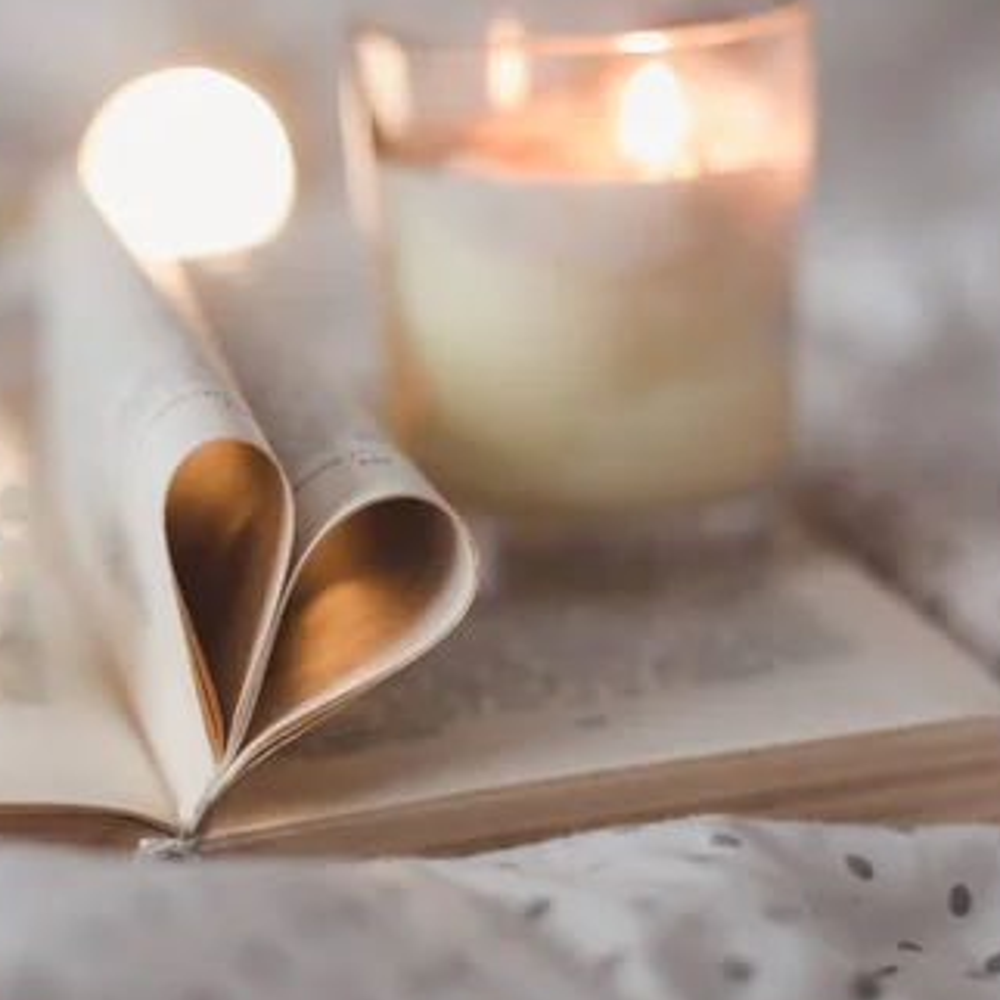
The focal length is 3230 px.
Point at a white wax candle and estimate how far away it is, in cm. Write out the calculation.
Pixel: (588, 330)
Edges: (392, 299), (787, 361)
Span in the image = sqrt((787 - 392)^2 + (361 - 299)^2) = 400 px
Physical span ≈ 6.7 cm
Depth = focal length * physical span / span in the image = 3230 * 6.7 / 400 = 54.1 cm
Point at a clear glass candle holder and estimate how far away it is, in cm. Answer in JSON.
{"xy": [591, 253], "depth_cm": 53.4}
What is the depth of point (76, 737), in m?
0.467
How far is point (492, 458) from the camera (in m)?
0.554
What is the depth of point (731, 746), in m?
0.467
